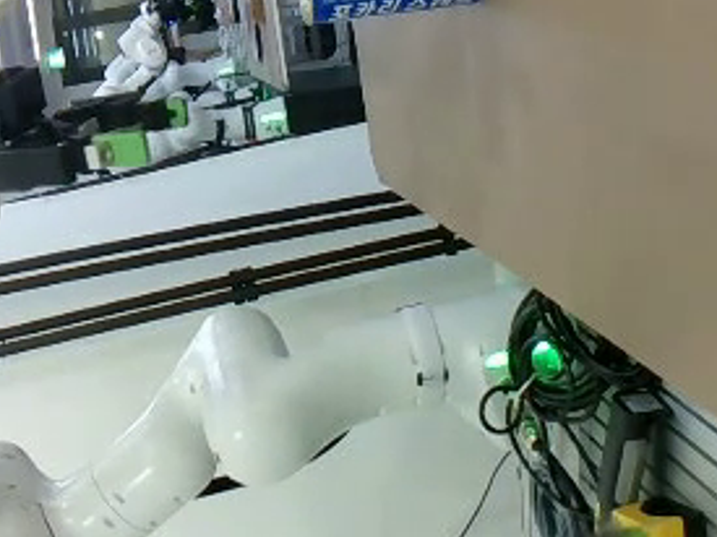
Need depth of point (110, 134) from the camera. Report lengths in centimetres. approximately 64.0 centimetres
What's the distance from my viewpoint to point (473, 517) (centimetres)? approximately 226.2 centimetres
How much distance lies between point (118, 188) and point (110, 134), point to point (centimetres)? approximately 159.7 centimetres
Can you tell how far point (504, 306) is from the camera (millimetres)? approximately 1063 millimetres
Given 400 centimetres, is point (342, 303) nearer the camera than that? yes
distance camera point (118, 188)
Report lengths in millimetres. approximately 2184 millimetres
